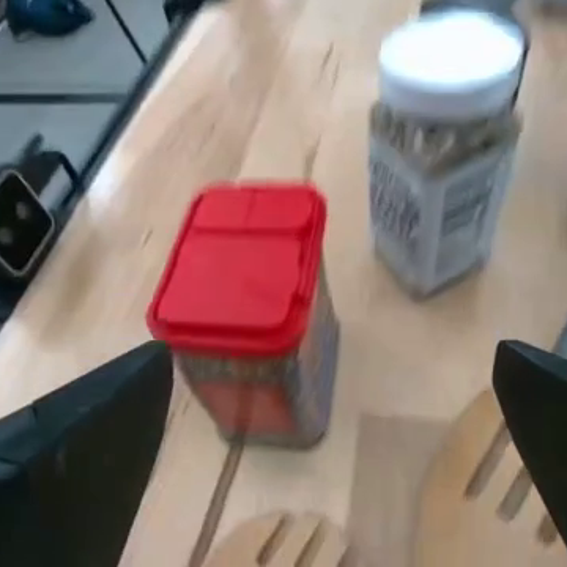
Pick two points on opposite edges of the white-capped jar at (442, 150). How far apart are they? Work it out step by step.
Real size ≈ 5.2 cm
Opposite edges: (369, 140), (513, 161)
Size in the image = √((513 − 369)² + (161 − 140)²) = 146 px
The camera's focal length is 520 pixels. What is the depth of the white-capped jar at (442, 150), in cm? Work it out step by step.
Distance from the camera = focal length × real size / size in the image = 520 × 5.2 / 146 = 18.5 cm
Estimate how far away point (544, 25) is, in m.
0.357
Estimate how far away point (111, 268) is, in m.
0.274
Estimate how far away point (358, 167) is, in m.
0.294
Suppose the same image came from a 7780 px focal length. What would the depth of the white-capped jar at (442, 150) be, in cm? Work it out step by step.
Distance from the camera = focal length × real size / size in the image = 7780 × 5.2 / 146 = 277.1 cm
